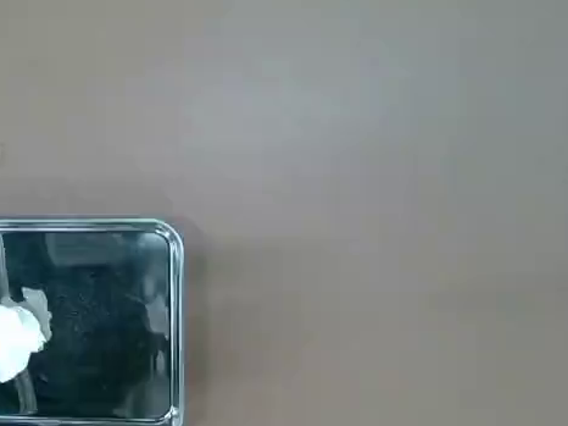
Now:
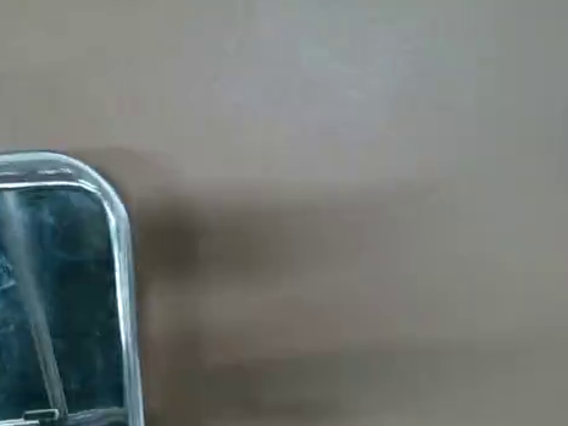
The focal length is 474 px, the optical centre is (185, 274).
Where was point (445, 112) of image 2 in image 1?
[303, 206]
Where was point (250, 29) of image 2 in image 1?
[229, 171]
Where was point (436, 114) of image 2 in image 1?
[300, 206]
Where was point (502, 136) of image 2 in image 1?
[324, 215]
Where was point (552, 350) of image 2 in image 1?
[347, 301]
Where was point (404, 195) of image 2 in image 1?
[288, 237]
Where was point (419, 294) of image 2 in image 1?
[296, 277]
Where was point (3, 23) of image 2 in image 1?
[127, 161]
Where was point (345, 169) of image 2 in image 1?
[266, 226]
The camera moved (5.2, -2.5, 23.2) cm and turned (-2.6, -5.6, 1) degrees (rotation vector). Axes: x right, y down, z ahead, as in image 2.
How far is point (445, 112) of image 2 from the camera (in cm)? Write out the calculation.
Same point in image 1: (303, 206)
Lens distortion: small
Corrected for the turn = (303, 206) rotated by (2.6, 5.6, -1) degrees = (353, 179)
Shift in x = 353 − 445 = -92 px
Pixels from centre = 353 − 185 = 168 px
Depth = (focal length × move right − pixels from centre × move ahead) / shift = (474 × 5.2 − 168 × 23.2) / (-92) = (2464.8 − 3897.6) / (-92) = -1432.8 / (-92) = 15.6 cm
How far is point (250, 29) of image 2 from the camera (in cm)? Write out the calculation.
Same point in image 1: (229, 171)
Lens distortion: small
Corrected for the turn = (229, 171) rotated by (2.6, 5.6, -1) degrees = (275, 145)
Shift in y = 145 − 29 = 116 px
Pixels from centre = 145 − 274 = -129 px
Depth = (focal length × move down − pixels from centre × move ahead) / shift = (474 × (-2.5) − (-129) × 23.2) / 116 = (-1185 − (-2992.8)) / 116 = 1807.8 / 116 = 15.6 cm
